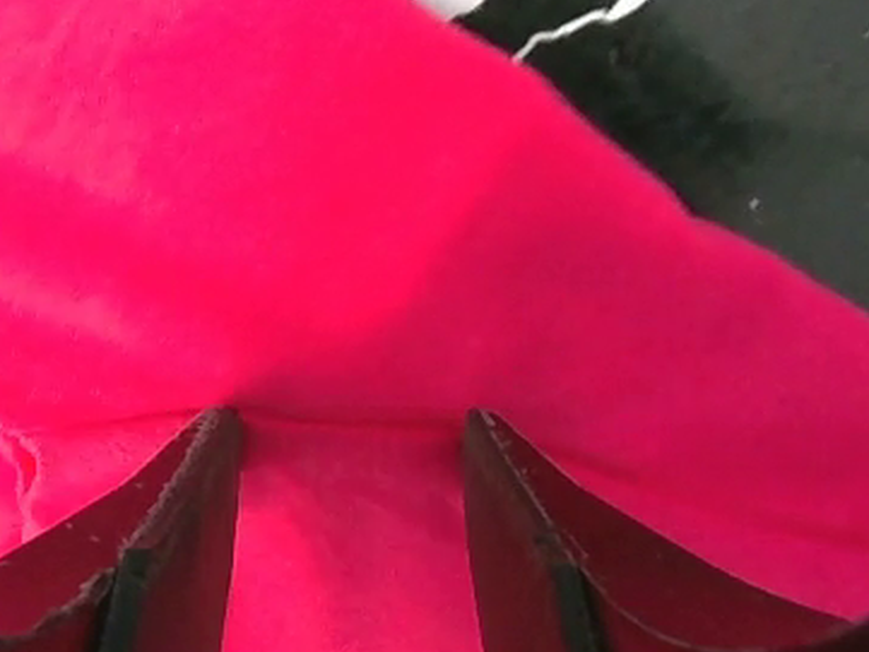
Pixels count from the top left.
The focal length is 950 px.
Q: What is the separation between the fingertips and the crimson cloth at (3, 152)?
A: The fingertips are 2.6in from the crimson cloth at (3, 152).
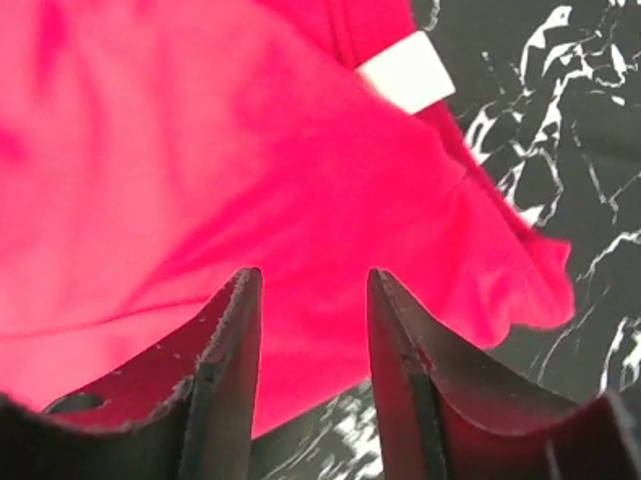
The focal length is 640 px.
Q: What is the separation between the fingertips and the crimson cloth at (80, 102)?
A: The fingertips are 5.0in from the crimson cloth at (80, 102).
